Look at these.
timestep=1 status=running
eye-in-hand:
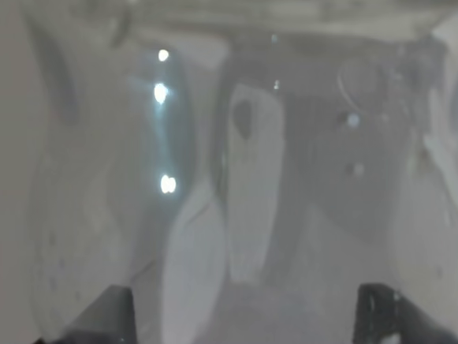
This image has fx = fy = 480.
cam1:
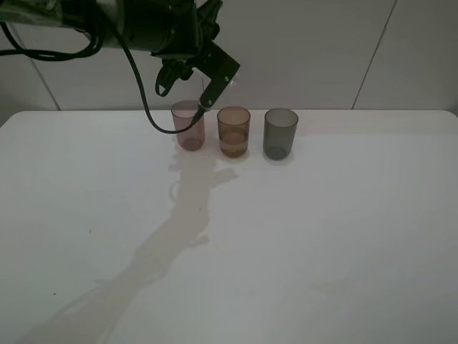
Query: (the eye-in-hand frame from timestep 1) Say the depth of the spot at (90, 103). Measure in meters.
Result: It's about 0.260 m away.
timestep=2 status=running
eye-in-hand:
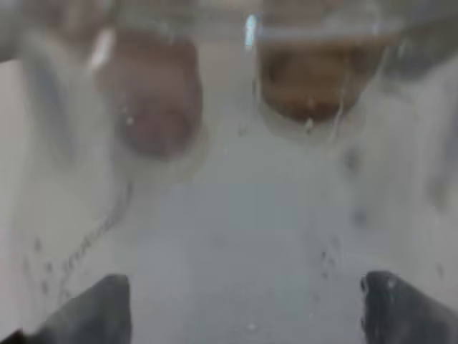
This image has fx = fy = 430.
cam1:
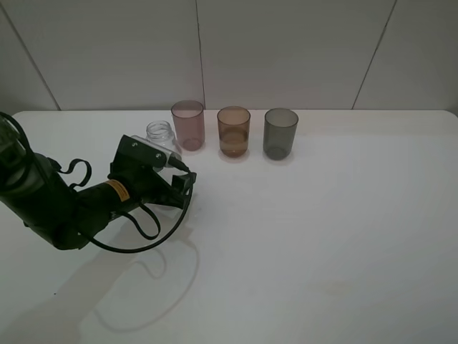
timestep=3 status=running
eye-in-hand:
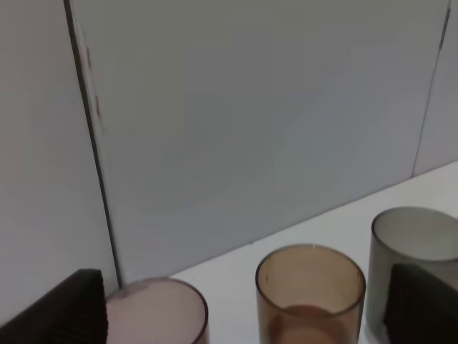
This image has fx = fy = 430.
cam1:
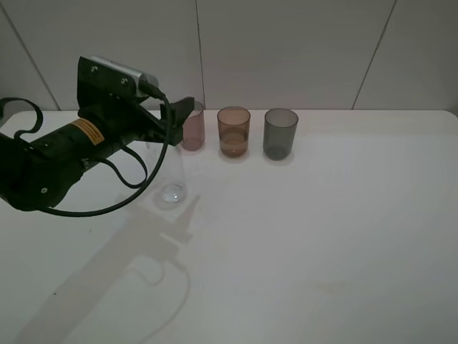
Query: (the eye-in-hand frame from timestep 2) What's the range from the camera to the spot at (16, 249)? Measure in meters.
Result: That's 0.168 m.
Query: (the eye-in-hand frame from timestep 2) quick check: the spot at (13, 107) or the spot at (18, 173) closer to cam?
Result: The nearer one is the spot at (18, 173).
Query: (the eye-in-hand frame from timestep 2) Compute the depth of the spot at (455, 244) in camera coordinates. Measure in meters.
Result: It's roughly 0.171 m from the lens.
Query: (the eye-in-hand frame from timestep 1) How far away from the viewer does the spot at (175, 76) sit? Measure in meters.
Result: The camera is 0.261 m from the spot at (175, 76).
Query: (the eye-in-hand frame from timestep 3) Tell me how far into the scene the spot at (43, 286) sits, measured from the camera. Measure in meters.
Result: Somewhere near 0.404 m.
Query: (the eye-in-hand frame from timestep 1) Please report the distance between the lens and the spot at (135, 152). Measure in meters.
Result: 0.252 m or so.
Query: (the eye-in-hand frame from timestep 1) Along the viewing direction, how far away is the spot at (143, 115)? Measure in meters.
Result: Its depth is about 0.256 m.
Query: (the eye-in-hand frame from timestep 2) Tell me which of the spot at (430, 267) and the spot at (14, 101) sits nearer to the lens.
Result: The spot at (430, 267) is closer to the camera.
